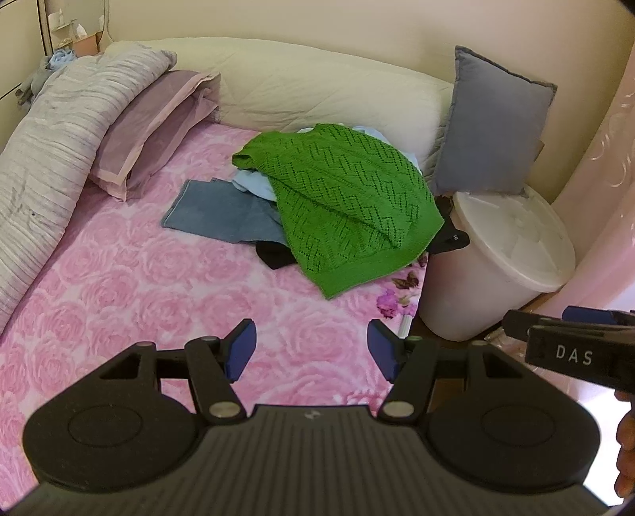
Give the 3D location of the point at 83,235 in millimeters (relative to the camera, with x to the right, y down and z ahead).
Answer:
(-588, -49, 601)

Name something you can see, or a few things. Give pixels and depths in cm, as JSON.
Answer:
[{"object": "bin", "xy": [516, 254], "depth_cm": 65.7}, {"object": "bed", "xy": [118, 277], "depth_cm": 55.5}]

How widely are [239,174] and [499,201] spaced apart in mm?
770

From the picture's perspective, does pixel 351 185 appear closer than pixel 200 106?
Yes

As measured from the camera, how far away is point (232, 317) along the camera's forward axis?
0.533 meters

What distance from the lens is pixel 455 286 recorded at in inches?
33.51

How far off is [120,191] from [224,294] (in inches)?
16.44

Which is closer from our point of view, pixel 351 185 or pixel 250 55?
pixel 351 185

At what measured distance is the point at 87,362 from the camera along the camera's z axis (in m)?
0.436

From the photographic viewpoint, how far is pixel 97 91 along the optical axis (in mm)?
549

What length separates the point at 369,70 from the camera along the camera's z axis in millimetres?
719

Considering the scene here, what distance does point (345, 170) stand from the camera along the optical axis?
0.565m

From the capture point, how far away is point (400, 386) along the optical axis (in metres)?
0.071

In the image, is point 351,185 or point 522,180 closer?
point 351,185

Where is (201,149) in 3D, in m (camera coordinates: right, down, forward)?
(-0.333, -0.319, 0.817)

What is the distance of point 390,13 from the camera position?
0.672 m

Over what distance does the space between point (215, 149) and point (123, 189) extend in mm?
305

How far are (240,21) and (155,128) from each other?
1.812ft
